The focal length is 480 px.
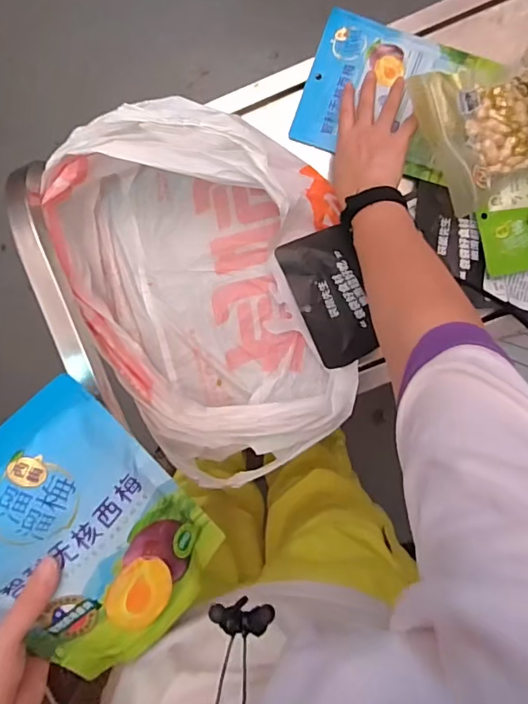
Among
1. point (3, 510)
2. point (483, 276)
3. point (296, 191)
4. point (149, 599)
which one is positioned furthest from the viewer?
point (483, 276)

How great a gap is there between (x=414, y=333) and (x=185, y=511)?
0.780 feet

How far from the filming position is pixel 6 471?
0.340 meters

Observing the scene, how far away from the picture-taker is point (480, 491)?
0.231 meters

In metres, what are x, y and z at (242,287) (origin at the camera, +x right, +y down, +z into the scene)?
(-0.027, -0.086, 0.591)

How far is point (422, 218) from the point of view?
557 mm

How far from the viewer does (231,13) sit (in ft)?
4.253

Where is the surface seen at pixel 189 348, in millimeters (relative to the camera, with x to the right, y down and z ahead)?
(-94, -11, 606)

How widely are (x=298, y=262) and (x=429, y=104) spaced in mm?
217

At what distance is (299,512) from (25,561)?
0.454 metres

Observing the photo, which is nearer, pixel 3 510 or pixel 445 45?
pixel 3 510

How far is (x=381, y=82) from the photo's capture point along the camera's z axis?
0.527 metres

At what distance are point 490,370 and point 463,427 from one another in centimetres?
4.4

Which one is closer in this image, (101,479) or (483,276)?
(101,479)

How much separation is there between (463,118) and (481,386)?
0.351 metres

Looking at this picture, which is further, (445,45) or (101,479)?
(445,45)

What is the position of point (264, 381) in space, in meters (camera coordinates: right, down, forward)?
(0.000, 0.029, 0.608)

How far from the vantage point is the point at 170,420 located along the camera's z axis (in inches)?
22.10

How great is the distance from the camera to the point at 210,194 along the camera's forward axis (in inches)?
22.55

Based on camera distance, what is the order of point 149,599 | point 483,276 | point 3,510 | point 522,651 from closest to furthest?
1. point 522,651
2. point 3,510
3. point 149,599
4. point 483,276

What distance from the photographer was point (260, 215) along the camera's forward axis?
1.896 feet

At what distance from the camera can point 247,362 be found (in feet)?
1.993

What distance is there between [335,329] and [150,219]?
10.45 inches
